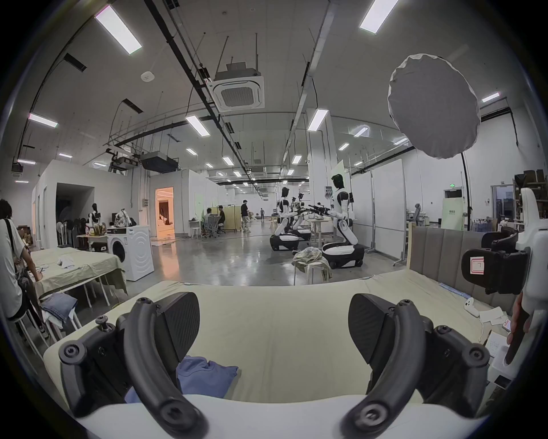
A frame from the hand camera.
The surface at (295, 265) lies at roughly 1676mm from the camera.
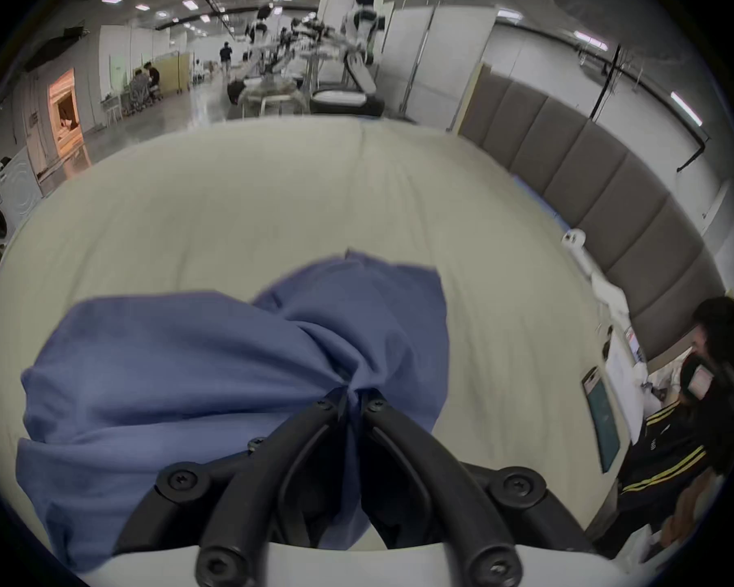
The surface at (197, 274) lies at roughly 167mm from the camera.
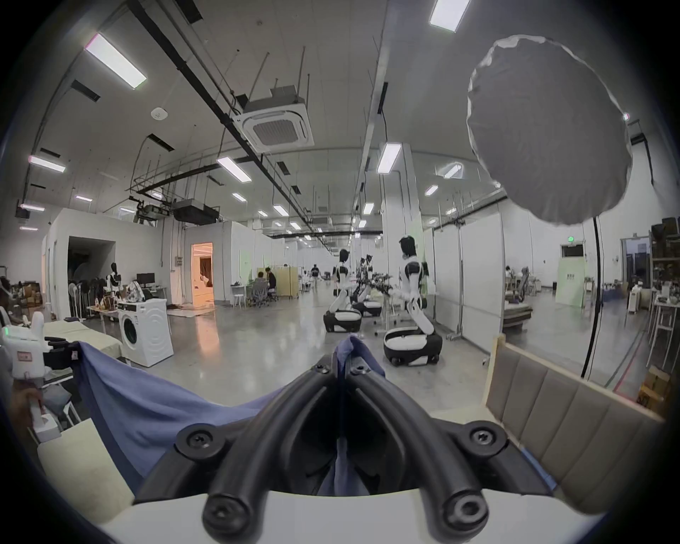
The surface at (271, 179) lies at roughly 4905mm from the camera.
